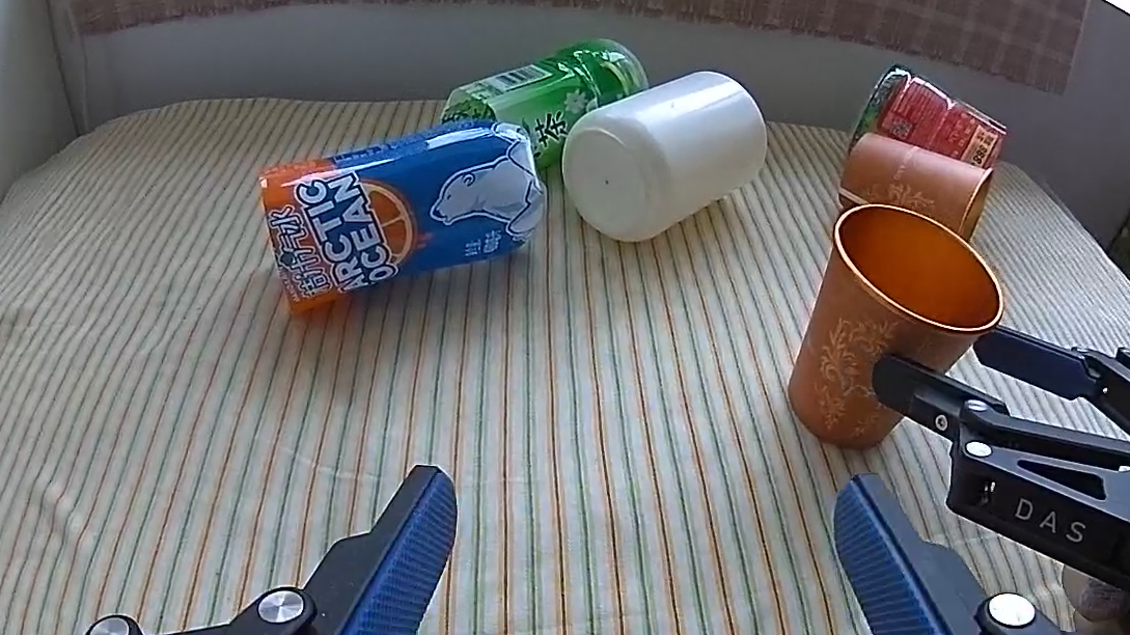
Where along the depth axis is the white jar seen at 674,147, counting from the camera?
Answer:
29.7 centimetres.
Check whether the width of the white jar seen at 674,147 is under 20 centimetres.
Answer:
Yes.
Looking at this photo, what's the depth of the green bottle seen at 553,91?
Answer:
33.3 centimetres.
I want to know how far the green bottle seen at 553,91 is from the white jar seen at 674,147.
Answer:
8.4 centimetres.
